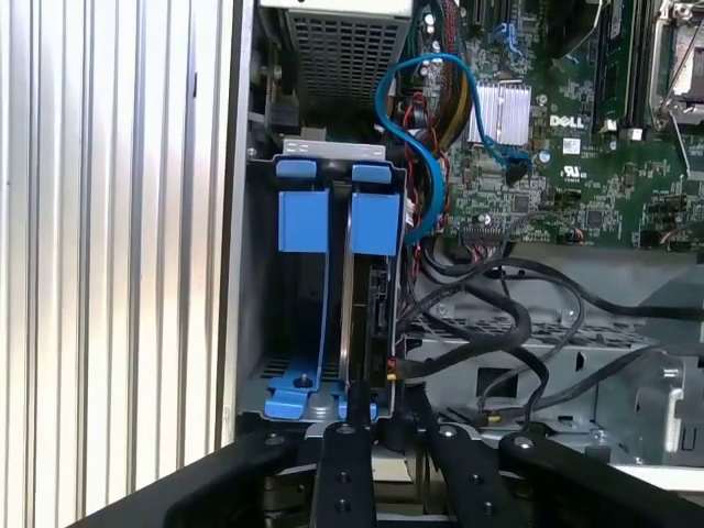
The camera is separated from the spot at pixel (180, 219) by 13.3in.
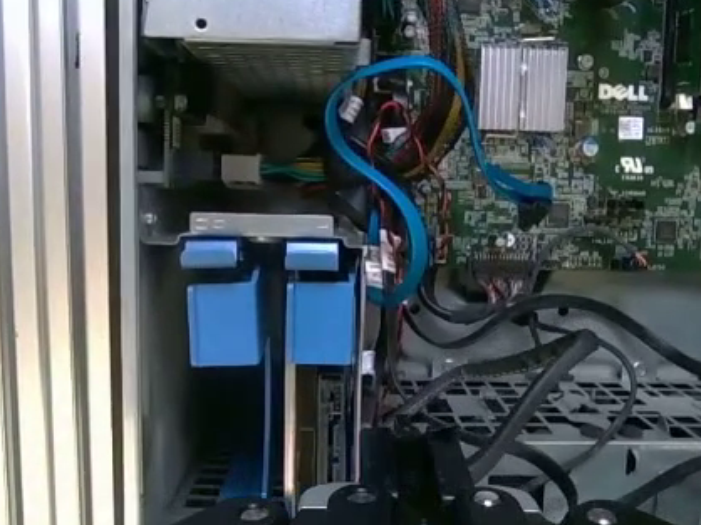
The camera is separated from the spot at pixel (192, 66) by 8.8in.
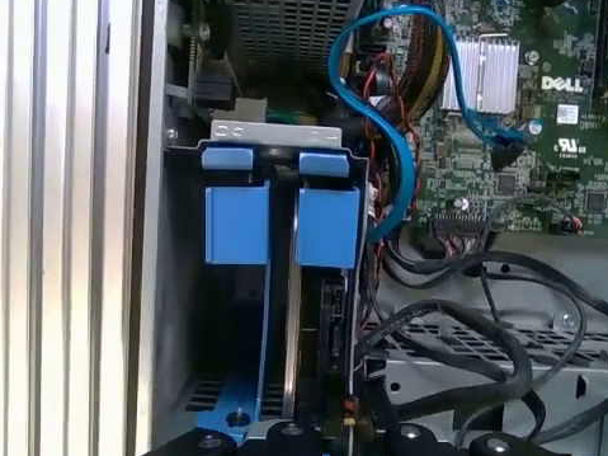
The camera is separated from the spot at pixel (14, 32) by 12.3in.
